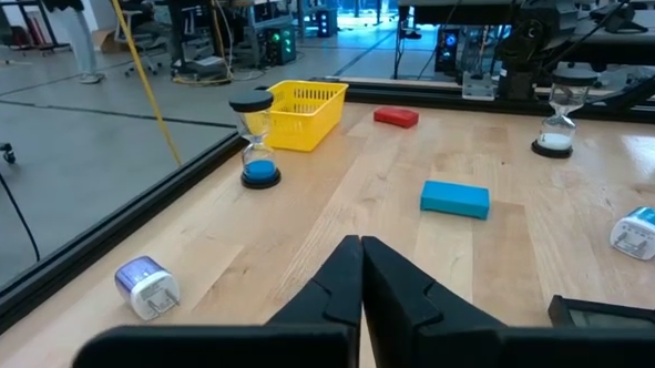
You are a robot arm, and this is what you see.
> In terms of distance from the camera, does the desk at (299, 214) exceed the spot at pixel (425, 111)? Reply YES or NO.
NO
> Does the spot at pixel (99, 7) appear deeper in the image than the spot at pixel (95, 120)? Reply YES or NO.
YES
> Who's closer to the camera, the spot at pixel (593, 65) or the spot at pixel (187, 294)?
spot at pixel (187, 294)
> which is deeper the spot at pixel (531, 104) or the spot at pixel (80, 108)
spot at pixel (80, 108)
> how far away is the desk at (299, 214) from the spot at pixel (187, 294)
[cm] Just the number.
12.8
